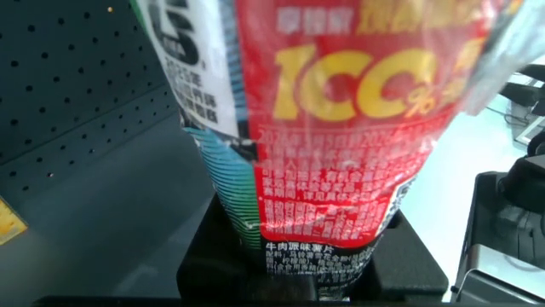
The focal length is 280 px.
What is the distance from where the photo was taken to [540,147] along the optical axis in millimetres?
372
